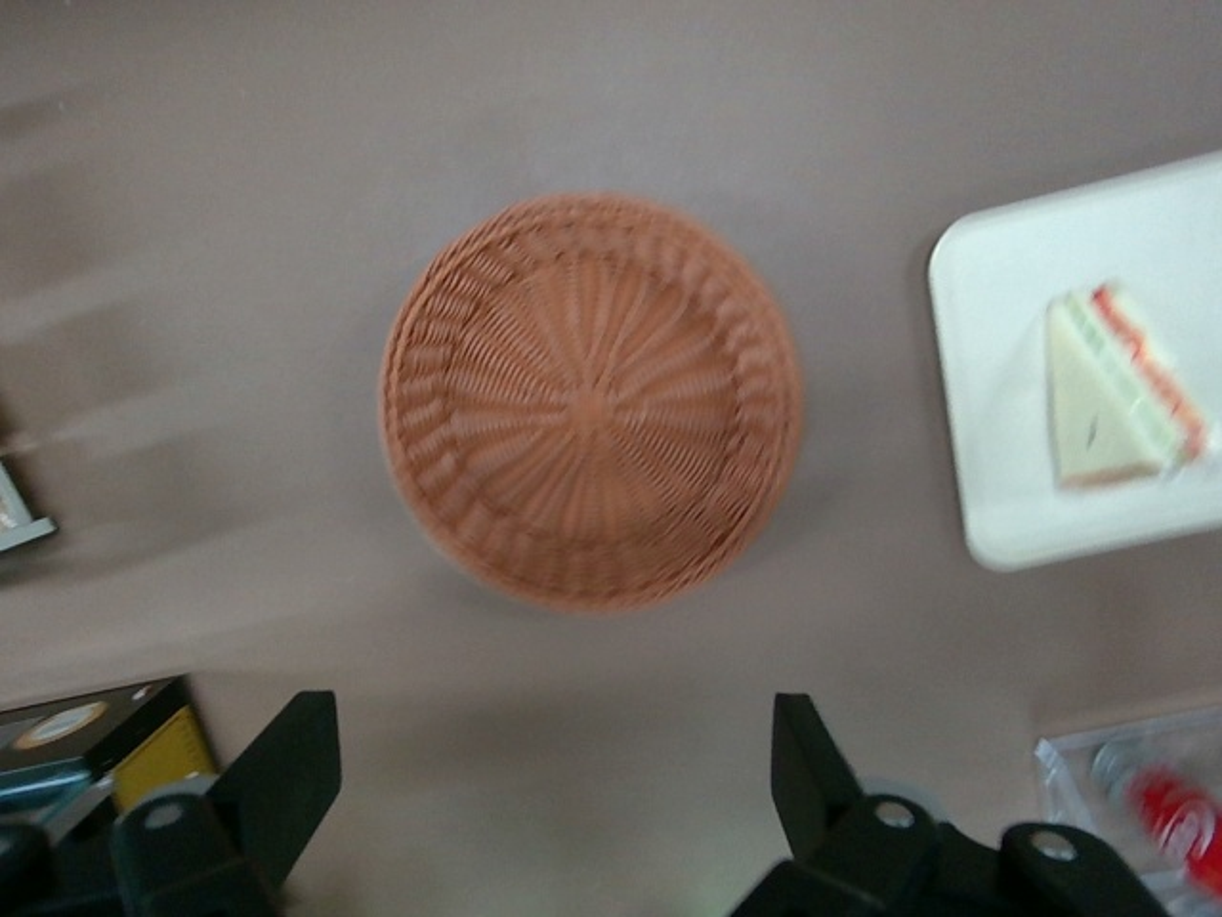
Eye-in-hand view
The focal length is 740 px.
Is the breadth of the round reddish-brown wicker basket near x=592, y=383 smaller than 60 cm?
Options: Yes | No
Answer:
Yes
